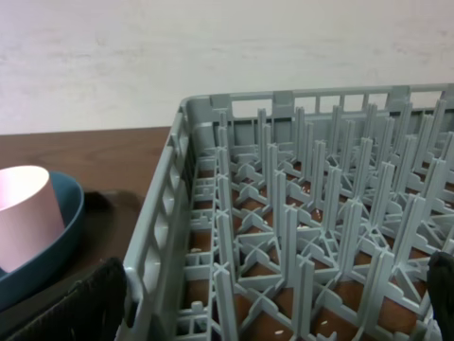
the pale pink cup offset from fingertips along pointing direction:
140 mm.
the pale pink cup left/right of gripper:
Left.
